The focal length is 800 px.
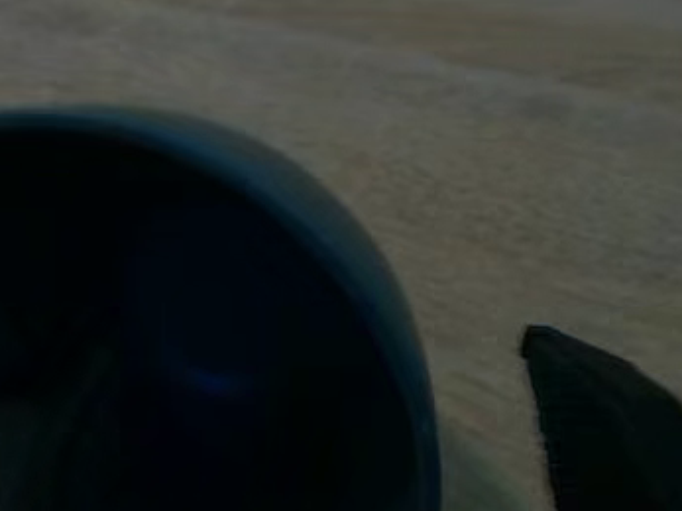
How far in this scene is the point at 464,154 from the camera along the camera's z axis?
19.6 cm

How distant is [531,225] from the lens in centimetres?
18.2

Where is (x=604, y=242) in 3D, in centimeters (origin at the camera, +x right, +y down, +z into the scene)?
(5.6, -0.3, 18.0)

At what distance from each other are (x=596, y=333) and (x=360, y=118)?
7.8cm

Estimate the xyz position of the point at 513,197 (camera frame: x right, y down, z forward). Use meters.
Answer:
(0.039, -0.013, 0.187)

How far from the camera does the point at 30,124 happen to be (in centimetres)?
8.3

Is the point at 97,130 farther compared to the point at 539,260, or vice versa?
the point at 539,260

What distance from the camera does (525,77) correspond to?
21.5 cm

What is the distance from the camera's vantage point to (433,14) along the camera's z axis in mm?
233

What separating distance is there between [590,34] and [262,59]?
9.1cm

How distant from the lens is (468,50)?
0.223 meters

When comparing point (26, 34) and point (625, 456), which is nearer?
point (625, 456)

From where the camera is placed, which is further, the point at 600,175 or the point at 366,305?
the point at 600,175

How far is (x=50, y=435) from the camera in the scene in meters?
0.072

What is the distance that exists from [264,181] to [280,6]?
16.4cm

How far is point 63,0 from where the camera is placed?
23.4cm

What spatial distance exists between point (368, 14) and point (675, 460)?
0.588ft
